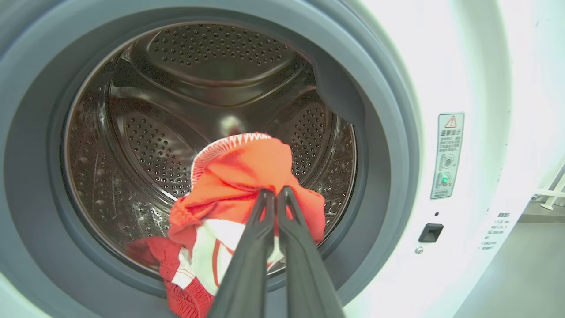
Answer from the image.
the surface at (355, 59) observed depth - 12.6 cm
the surface at (477, 215) observed depth - 19.3 cm
the surface at (413, 251) observed depth - 21.2 cm
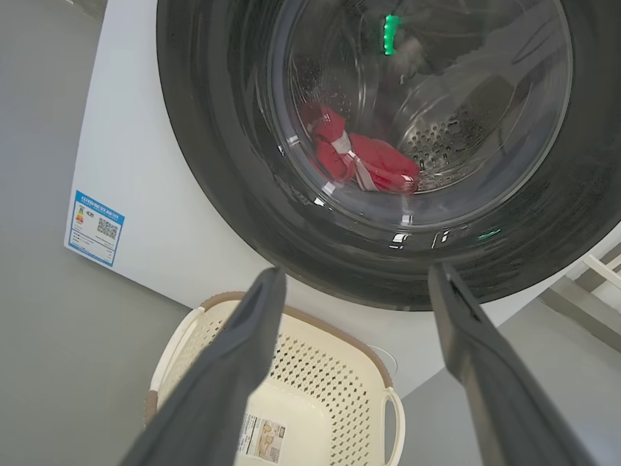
the surface at (354, 376) observed depth - 53.8 cm
the surface at (9, 257) observed depth - 53.1 cm
the surface at (249, 2) observed depth - 31.2 cm
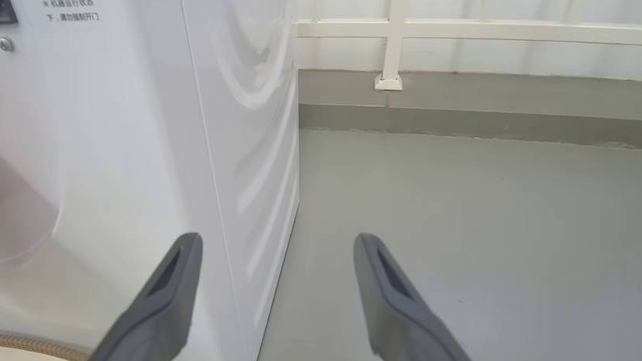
the surface at (64, 201) observed depth - 23.9 cm
the surface at (121, 219) observed depth - 24.2 cm
the surface at (3, 137) observed depth - 23.6 cm
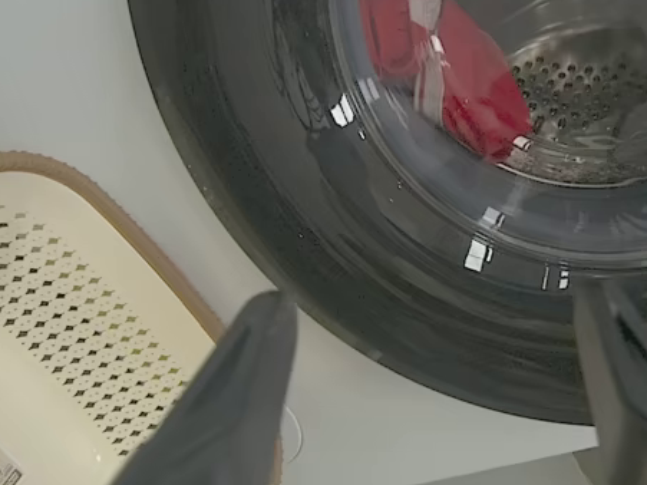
the surface at (359, 339) observed depth - 42.1 cm
the surface at (111, 96) observed depth - 44.4 cm
the surface at (59, 312) observed depth - 51.8 cm
